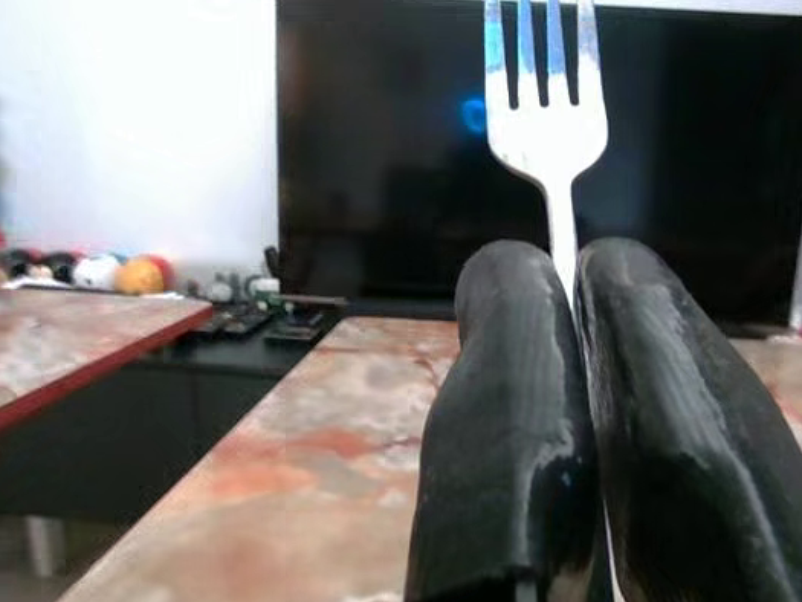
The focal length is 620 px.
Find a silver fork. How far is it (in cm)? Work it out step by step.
Position in the image: (550, 144)
Edges: (487, 128), (606, 121)
Apparent span = sqrt((606 - 487)**2 + (128 - 121)**2) = 119 px
Physical span ~ 2.3 cm
Depth = focal length * physical span / apparent span = 620 * 2.3 / 119 = 12.0 cm
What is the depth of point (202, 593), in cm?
32.0
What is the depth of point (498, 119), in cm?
12.0
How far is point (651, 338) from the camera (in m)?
0.07
